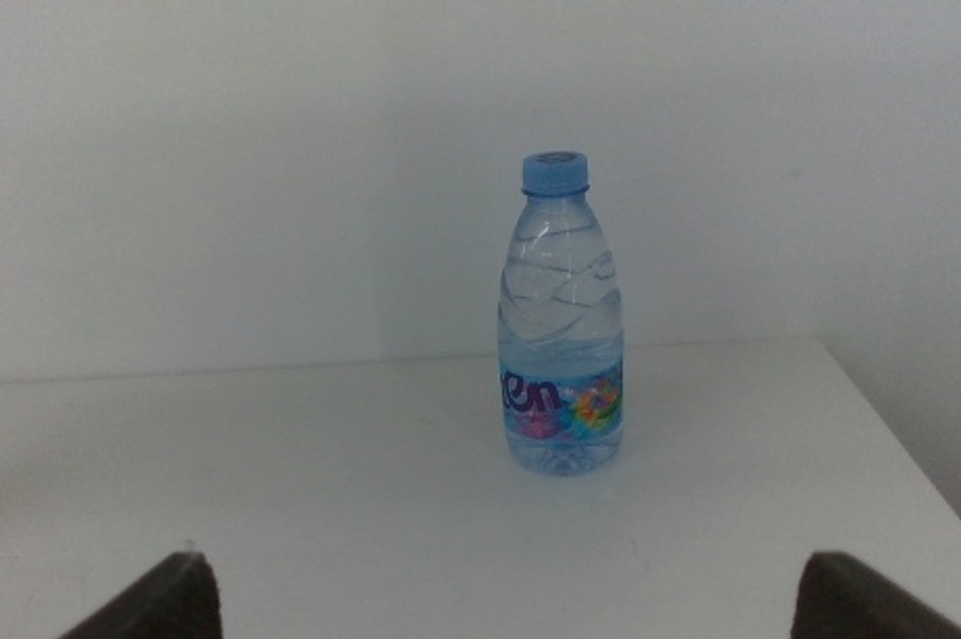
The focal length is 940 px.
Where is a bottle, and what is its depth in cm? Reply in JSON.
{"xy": [561, 303], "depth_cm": 46.2}
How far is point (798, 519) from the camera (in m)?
0.46
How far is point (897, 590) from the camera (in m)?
0.10
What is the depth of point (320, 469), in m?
0.53
